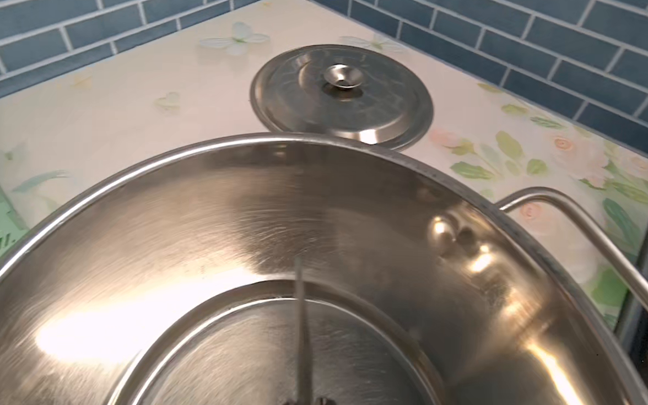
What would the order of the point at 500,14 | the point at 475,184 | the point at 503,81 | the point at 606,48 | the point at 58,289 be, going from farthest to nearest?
the point at 503,81 > the point at 500,14 > the point at 606,48 > the point at 475,184 > the point at 58,289

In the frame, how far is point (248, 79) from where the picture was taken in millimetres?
544

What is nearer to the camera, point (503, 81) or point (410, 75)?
point (410, 75)

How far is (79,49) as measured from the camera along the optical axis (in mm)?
533

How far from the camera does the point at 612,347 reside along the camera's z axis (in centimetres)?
14.7

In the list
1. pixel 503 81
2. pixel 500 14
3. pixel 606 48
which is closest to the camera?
pixel 606 48

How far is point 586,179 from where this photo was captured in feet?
1.56

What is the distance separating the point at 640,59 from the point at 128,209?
640 mm

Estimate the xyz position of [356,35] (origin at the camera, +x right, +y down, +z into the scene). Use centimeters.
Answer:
(5.6, -27.7, 65.8)

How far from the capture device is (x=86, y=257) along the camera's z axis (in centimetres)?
17.3

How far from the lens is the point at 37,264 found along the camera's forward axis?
0.512 feet

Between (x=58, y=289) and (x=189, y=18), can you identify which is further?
(x=189, y=18)

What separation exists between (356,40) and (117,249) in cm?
56.6

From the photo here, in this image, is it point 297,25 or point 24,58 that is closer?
point 24,58

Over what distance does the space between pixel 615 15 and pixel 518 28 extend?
0.12m

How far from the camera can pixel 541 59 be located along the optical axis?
58.1 centimetres

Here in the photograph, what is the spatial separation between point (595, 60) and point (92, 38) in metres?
0.73

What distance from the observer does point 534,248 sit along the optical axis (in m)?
0.17

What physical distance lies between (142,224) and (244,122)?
0.32 meters

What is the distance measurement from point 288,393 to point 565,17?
23.61 inches

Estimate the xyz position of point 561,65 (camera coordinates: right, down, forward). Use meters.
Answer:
(0.355, -0.192, 0.569)

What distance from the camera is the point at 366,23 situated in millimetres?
741

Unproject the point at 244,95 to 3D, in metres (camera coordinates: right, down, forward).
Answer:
(-0.115, -0.141, 0.518)
